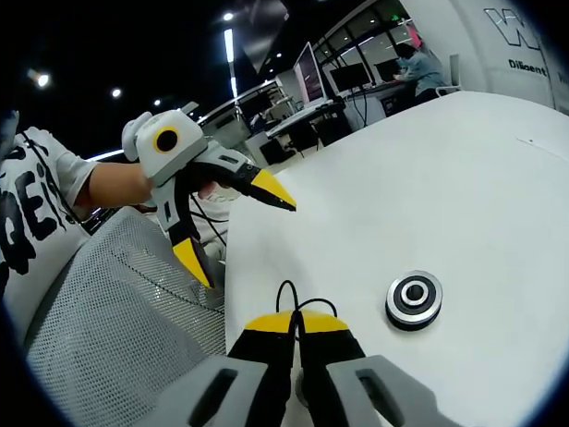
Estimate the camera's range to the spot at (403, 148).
12.2 inches.
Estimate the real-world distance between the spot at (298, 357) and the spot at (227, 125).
189.3 inches.
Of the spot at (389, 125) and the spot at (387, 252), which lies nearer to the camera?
The spot at (387, 252).
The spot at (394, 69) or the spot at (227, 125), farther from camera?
The spot at (227, 125).
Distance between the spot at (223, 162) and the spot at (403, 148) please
12.6 inches.
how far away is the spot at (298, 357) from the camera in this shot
4.8 inches.
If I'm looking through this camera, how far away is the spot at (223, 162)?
7.5 inches.
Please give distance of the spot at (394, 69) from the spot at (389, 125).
114.8 inches.
